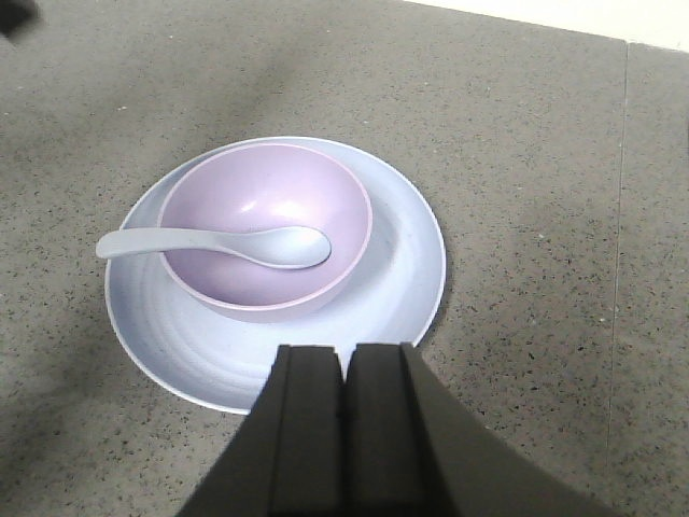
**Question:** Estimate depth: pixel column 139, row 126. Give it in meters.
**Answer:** 0.48

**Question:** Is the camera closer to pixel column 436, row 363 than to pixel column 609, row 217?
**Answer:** Yes.

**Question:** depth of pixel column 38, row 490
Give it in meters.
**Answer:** 0.30

